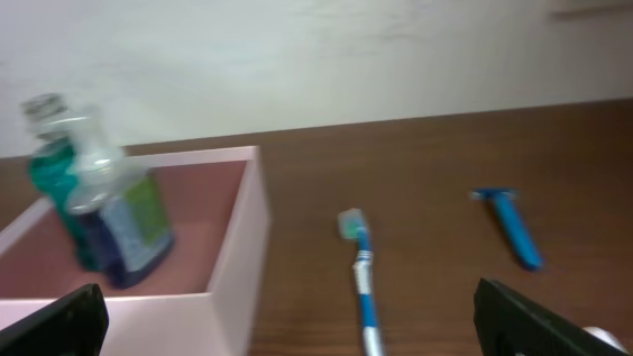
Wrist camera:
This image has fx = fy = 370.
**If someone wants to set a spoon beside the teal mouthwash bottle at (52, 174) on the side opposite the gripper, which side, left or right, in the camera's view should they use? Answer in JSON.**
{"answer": "left"}

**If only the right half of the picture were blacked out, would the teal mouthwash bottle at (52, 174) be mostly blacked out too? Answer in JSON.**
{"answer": "no"}

